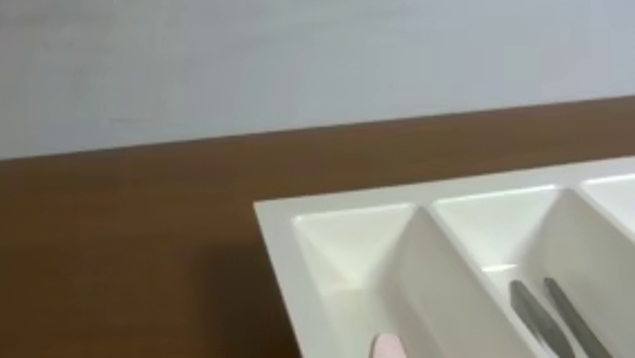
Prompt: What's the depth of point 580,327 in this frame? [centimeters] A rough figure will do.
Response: 39 centimeters

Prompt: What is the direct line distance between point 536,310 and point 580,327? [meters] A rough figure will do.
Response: 0.02 meters

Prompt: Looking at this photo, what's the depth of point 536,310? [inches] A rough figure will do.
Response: 16 inches

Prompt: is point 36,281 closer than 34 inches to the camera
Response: Yes

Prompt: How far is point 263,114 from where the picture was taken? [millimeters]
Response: 621 millimeters

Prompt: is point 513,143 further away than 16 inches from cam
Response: Yes

